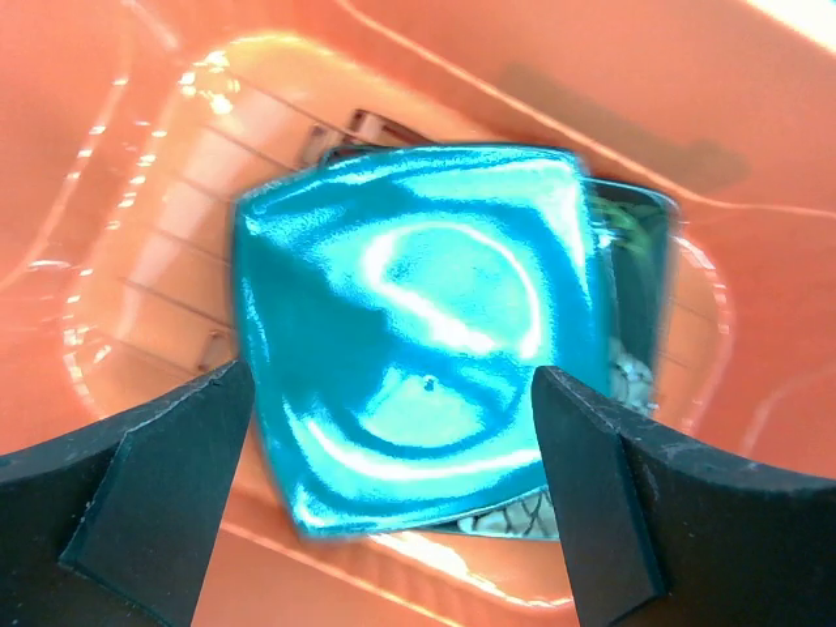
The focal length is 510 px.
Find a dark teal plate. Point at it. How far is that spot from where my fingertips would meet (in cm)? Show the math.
Where the fingertips would meet: pixel (389, 376), depth ≈ 14.9 cm
Dark teal plate: pixel (418, 325), depth ≈ 23.0 cm
Forward = object depth − fingertip depth = 23.0 − 14.9 = 8.1 cm
Right of the fingertips ≈ 1.0 cm
Down from the fingertips ≈ -1.3 cm
Total distance = √(forward² + right² + down²) = √(8.1² + 1.0² + (-1.3)²) = 8.3 cm
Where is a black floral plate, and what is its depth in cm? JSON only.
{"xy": [643, 281], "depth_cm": 27.8}
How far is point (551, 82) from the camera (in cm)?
22.7
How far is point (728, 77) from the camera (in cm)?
18.5
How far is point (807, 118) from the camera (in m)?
0.185
